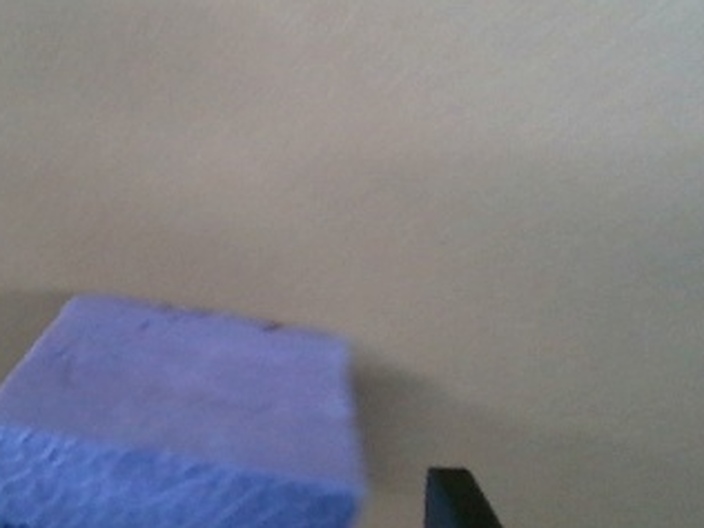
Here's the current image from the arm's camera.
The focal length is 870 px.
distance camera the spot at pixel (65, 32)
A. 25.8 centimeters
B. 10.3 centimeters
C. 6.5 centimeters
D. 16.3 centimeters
D

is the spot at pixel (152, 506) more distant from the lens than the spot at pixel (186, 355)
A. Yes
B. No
B

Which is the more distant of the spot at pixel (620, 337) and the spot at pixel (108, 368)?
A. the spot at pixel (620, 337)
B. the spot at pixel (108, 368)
A

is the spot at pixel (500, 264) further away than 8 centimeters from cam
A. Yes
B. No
A

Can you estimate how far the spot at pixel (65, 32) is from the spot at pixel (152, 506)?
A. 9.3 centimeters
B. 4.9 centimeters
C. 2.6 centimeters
A

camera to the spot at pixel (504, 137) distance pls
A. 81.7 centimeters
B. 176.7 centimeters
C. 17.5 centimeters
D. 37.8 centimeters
C

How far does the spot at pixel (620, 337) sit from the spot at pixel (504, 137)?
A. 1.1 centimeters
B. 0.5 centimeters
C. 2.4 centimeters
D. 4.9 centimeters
D

